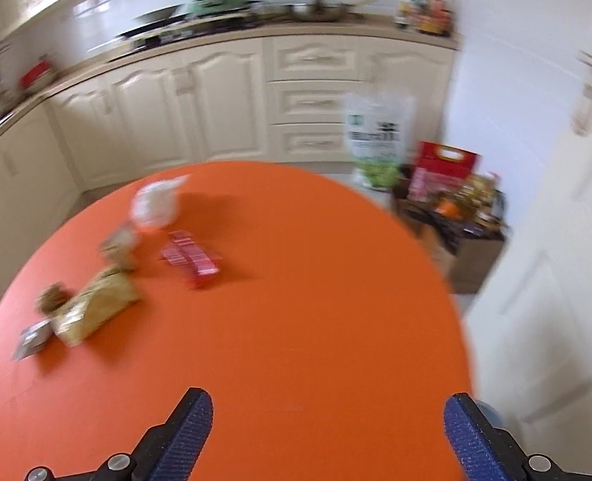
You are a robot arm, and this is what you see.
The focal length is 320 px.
Input: Now determine: the wrappers @ column 94, row 307 or the spot at column 117, row 225, which is farther from the camera?
Output: the spot at column 117, row 225
Input: Depth to the spot at column 66, row 322, please.
Output: 0.271 m
Input: Could you estimate how far the orange table @ column 273, row 360 is from the camera?
Output: 0.256 m
